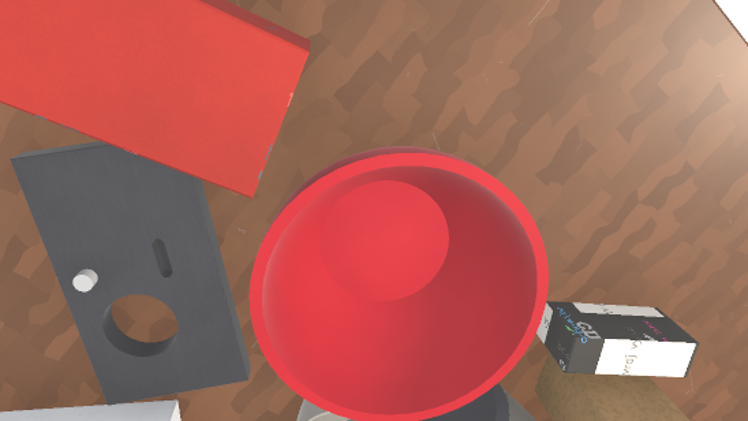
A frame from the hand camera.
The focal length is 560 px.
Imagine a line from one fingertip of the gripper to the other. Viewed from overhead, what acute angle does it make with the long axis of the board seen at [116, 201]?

84°

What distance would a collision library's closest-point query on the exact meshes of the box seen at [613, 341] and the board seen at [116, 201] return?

161 mm

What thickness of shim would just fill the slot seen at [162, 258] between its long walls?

6 mm

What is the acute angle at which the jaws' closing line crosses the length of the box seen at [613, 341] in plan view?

8°

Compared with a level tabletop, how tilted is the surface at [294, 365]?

85°

